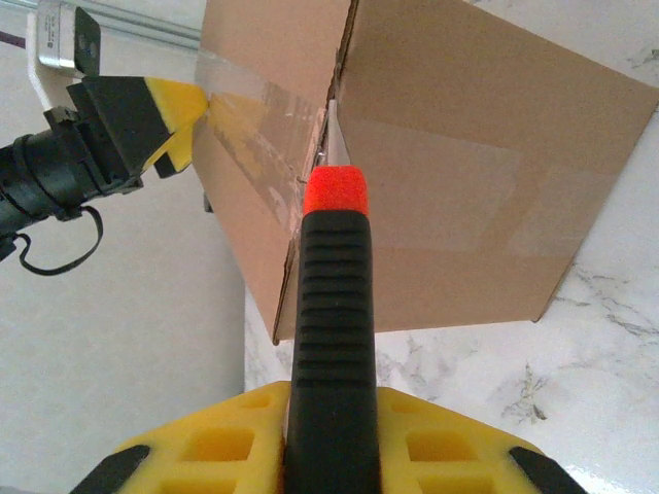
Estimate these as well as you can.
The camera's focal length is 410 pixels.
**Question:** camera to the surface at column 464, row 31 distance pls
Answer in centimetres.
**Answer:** I'd estimate 12.6 cm.

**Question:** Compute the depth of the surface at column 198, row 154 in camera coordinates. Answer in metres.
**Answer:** That's 0.300 m.

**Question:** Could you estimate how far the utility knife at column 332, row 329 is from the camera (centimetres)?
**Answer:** Depth: 6.9 cm.

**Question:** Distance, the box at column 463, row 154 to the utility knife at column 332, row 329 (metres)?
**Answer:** My estimate is 0.106 m.

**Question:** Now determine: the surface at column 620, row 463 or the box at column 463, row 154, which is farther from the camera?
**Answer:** The surface at column 620, row 463 is more distant.

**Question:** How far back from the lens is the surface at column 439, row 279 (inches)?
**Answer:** Estimated at 7.0 in.

